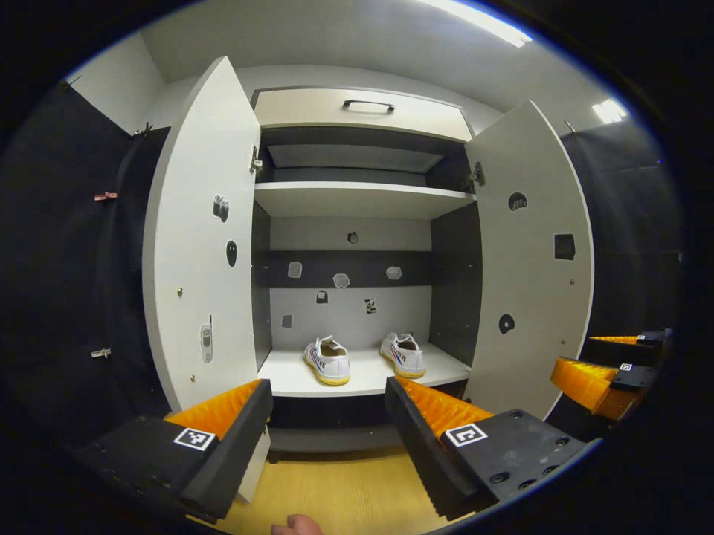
Camera distance of point <506, 296>?
A. 14.8 in
B. 7.9 in

A

For this image, determine the depth of point <329, 144>.
A. 9.3 in
B. 19.8 in

B

Tell me the distance from the camera to the dark handle located at <369, 102>.
A. 16.3 in
B. 10.6 in

A

Work out how far point <294, 370> is from the camera's viewpoint.
A. 40.3 in
B. 19.7 in

B

I need to know if point <480, 400> is closer than 30 in to the camera.
A. Yes
B. No

A

